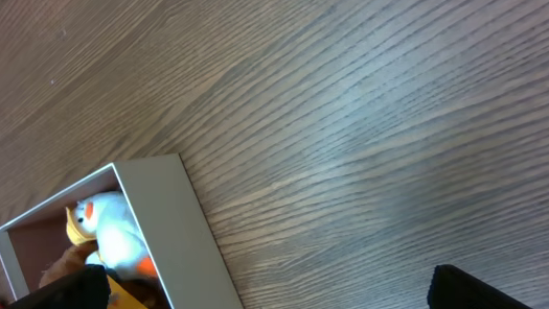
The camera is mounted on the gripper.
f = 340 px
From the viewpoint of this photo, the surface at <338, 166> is 30 centimetres away.
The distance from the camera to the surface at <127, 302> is 31 centimetres.
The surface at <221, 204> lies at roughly 35 centimetres from the camera.
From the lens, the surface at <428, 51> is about 27 centimetres away.
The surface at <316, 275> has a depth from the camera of 32 centimetres.
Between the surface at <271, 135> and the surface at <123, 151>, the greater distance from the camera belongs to the surface at <123, 151>.
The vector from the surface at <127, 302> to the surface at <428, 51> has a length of 34 centimetres.
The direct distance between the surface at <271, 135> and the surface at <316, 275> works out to 14 centimetres.
